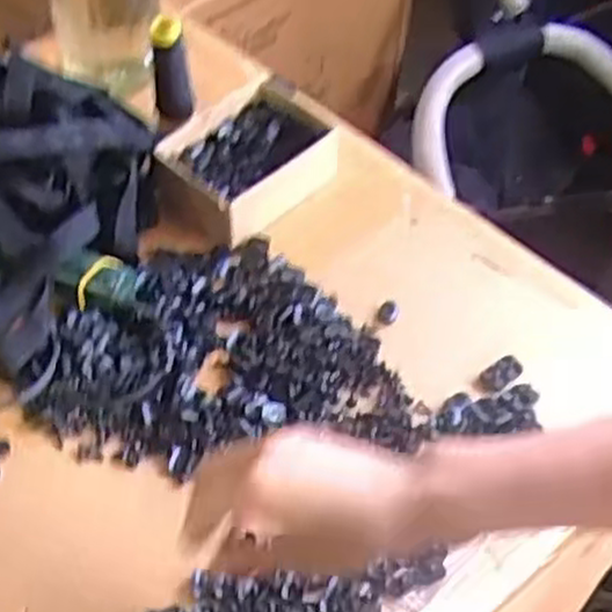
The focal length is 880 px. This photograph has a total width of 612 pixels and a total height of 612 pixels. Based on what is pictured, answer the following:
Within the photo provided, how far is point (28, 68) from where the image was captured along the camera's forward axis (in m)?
0.680

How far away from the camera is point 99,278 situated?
661mm

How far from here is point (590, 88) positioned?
1466 mm

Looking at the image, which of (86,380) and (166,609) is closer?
(166,609)

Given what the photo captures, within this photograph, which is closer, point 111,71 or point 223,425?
point 223,425

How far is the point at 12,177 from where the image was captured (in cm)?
67.6

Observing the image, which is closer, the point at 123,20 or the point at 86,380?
the point at 86,380

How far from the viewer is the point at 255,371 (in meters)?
0.646

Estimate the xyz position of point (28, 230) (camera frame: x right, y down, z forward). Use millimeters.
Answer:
(-210, -55, 663)

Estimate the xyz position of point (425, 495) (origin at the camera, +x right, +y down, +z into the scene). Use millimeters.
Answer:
(57, 91, 415)

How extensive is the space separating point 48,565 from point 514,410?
332 mm

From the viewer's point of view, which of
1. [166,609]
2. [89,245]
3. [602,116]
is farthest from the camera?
[602,116]

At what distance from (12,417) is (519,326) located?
40.2 cm

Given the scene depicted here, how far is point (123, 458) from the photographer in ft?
1.955

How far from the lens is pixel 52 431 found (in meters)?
0.600

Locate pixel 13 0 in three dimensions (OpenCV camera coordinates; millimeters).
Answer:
(-505, -518, 1557)

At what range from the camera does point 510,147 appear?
59.95 inches

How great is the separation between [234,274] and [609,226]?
0.544m

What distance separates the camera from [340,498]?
418 mm

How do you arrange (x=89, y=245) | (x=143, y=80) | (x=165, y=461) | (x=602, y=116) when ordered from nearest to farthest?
(x=165, y=461), (x=89, y=245), (x=143, y=80), (x=602, y=116)

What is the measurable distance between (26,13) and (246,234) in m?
1.073

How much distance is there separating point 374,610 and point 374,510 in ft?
0.420

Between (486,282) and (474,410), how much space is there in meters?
0.142
